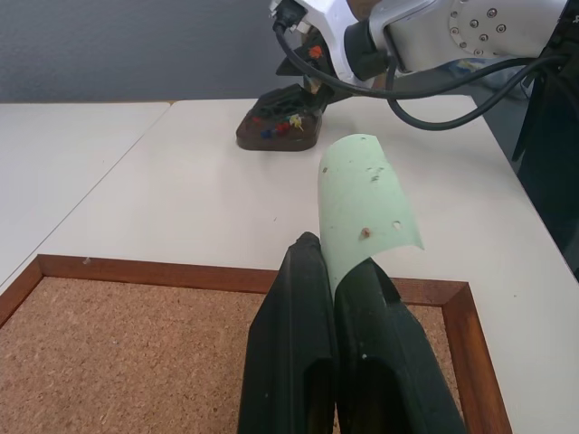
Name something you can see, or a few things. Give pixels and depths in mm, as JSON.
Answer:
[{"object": "green note", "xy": [365, 204], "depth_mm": 77}]

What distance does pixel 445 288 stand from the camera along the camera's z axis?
0.219 meters

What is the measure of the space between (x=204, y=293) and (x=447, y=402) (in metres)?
0.195

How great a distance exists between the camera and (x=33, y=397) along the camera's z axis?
188mm

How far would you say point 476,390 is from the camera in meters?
0.177

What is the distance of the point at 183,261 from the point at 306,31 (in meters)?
0.214

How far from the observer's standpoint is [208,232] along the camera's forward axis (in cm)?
29.5

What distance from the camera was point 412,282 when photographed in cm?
22.1

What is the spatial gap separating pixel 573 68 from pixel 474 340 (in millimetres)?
200

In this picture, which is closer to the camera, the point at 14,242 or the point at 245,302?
the point at 245,302

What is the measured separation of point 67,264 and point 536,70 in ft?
1.207

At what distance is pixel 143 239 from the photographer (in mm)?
295

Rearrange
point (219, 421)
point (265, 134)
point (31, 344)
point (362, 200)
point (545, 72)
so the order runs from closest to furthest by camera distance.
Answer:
point (362, 200)
point (219, 421)
point (31, 344)
point (545, 72)
point (265, 134)

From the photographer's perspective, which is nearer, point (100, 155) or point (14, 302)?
point (14, 302)

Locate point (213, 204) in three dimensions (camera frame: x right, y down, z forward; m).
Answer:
(-0.069, -0.014, 0.327)

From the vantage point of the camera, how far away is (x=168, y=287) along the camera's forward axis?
9.37 inches

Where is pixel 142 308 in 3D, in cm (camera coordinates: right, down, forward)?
(-9.3, 5.7, 22.8)

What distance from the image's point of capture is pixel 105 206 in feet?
1.114
